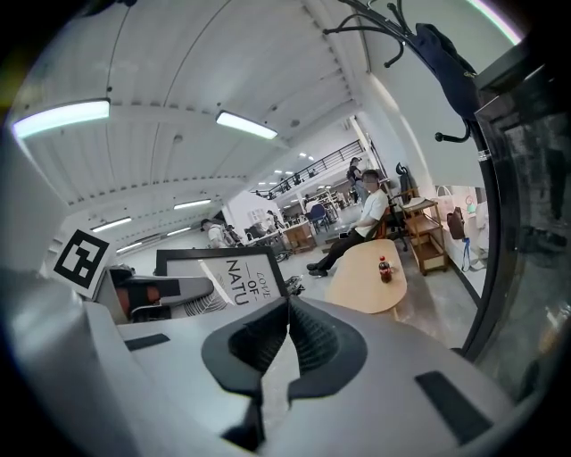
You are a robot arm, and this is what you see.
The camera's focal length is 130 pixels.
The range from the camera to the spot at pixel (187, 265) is 0.16 m.
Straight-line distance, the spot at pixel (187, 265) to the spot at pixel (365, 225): 1.70 m.
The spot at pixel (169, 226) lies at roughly 4.52 m from the camera.
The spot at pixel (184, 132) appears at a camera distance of 1.63 m.
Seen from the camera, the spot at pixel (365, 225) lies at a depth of 1.48 m.
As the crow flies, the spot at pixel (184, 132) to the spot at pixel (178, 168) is 1.02 m.
